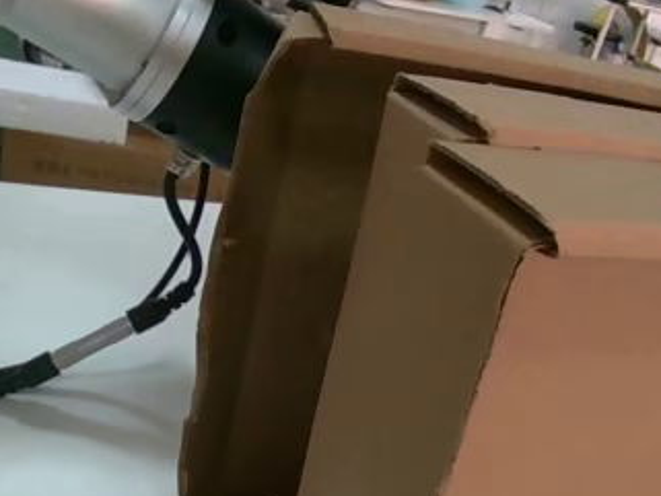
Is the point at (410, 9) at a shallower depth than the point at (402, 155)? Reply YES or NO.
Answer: NO.
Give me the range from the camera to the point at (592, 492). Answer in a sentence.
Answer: Along the camera's viewing axis, the point at (592, 492) is 24.3 cm out.
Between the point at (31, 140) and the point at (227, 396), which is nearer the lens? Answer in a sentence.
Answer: Between the point at (31, 140) and the point at (227, 396), the nearer to the camera turns out to be the point at (227, 396).
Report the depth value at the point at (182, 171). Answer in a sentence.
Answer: The distance from the camera to the point at (182, 171) comes out to 41.0 cm.
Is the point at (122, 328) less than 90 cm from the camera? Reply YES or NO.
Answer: YES.
